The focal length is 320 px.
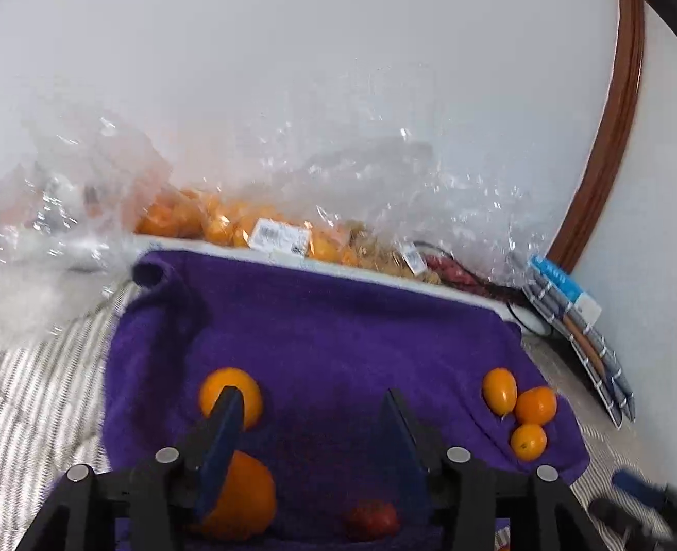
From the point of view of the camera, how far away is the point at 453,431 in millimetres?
201

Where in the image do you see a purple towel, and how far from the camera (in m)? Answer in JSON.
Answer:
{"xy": [343, 337], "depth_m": 0.249}

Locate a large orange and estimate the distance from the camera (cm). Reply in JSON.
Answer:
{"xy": [243, 497], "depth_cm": 9.3}

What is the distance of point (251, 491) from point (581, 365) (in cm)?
54.3

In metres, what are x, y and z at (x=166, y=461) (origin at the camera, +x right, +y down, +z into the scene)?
(-0.044, 0.047, 0.062)

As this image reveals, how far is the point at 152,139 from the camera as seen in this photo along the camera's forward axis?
0.30 metres

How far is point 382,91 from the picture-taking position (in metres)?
0.36

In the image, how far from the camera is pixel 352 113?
365mm

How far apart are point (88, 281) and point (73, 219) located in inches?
2.65

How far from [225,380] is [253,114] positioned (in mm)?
309

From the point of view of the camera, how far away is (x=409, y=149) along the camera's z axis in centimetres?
40.8

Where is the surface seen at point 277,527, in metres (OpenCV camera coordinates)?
(-0.026, 0.115, 0.111)

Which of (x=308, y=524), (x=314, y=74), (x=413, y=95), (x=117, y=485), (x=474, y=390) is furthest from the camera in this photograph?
(x=413, y=95)

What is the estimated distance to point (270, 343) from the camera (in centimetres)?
21.7

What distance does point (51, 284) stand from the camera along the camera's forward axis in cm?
18.0

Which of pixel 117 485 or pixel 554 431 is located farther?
pixel 554 431

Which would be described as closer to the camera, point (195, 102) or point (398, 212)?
point (195, 102)

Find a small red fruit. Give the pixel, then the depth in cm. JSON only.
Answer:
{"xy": [372, 520], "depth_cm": 11.2}

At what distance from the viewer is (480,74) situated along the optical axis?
14.77 inches

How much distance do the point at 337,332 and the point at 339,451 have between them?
107 mm
